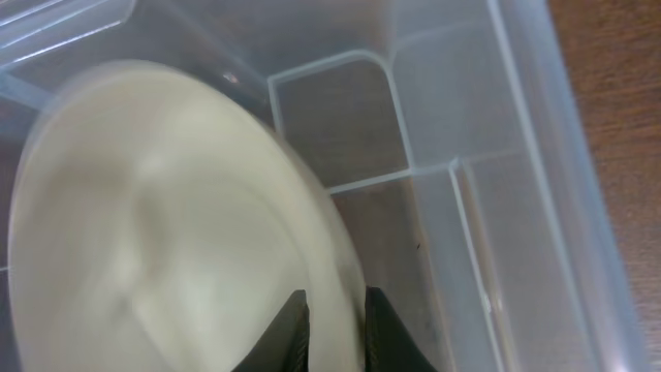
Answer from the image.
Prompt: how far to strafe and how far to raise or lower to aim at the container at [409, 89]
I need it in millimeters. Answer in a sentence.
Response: Pointing the fingers straight at the container calls for a shift of 46 mm to the right and 42 mm up.

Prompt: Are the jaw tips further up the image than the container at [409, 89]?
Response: No.

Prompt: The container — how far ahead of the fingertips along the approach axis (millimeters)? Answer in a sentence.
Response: Only counting the approach direction, the container is forward of the fingertip plane by 124 mm.

